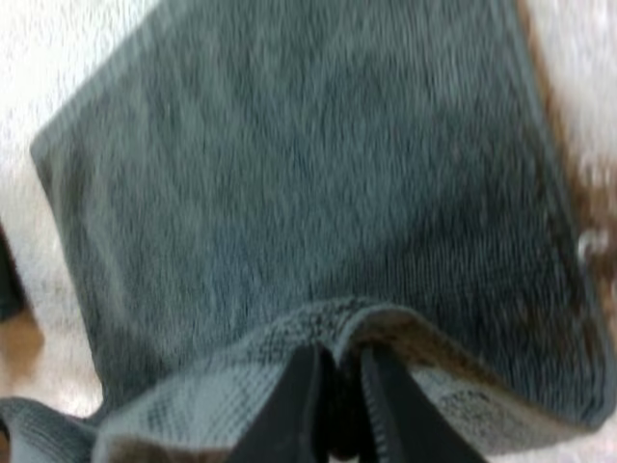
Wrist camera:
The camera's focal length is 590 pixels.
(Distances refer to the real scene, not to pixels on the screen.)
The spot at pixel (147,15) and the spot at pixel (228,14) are 4.5 centimetres apart.
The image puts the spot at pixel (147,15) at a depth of 23.9 centimetres.
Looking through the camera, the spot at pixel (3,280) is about 39.5 centimetres away.
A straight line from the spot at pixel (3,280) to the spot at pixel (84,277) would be 18.7 centimetres long.
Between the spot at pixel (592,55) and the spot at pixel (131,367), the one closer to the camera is the spot at pixel (592,55).
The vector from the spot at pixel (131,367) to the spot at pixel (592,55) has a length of 19.2 centimetres.
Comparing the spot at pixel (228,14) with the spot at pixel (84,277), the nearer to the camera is the spot at pixel (228,14).
